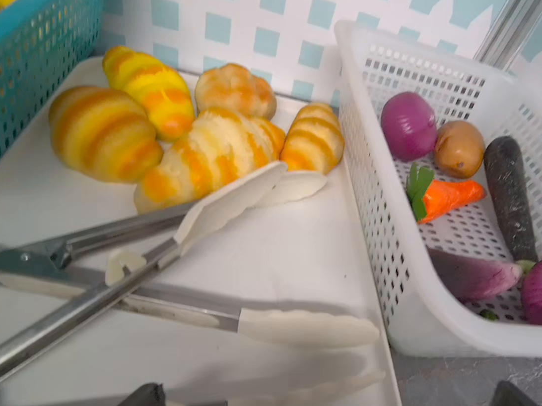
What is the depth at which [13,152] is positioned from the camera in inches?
10.76

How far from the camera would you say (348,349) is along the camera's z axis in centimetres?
21.7

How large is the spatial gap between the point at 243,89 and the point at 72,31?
14.7 centimetres

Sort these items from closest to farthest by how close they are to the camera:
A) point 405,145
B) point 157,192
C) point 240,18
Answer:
point 157,192 < point 405,145 < point 240,18

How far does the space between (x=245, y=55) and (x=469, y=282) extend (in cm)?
37.7

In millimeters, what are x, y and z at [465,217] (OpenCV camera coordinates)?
(216, 15, 337)

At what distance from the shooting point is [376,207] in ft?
0.781

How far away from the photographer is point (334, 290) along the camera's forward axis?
25.2 cm

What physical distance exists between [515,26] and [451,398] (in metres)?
0.430

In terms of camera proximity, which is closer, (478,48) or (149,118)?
(149,118)

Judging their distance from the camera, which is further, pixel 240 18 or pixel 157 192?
pixel 240 18

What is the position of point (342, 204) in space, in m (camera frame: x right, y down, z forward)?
(0.071, 0.002, 0.315)

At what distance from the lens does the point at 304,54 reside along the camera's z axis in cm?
45.6

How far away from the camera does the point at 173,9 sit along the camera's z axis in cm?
42.9

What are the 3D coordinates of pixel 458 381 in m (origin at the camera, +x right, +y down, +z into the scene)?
(0.138, 0.124, 0.220)

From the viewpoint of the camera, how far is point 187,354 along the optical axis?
203 millimetres

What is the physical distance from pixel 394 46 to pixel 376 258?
0.254 m

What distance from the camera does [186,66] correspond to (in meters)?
0.472

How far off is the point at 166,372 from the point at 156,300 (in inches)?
1.49

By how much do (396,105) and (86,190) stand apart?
30.3 centimetres

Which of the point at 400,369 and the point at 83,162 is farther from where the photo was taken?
the point at 83,162

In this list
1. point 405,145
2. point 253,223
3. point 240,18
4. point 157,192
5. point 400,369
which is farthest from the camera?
point 240,18

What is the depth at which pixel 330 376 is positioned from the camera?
0.204 m
